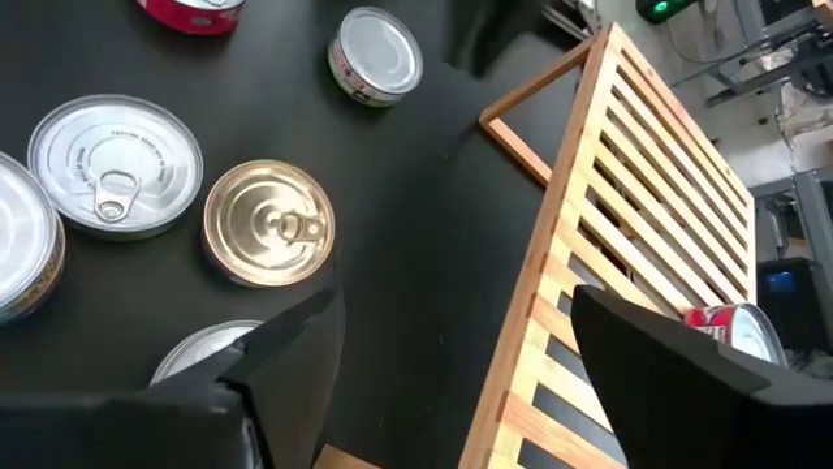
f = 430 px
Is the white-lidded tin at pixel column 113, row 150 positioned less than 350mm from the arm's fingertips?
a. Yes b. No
a
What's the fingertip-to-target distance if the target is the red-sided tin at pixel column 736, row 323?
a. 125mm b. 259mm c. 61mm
b
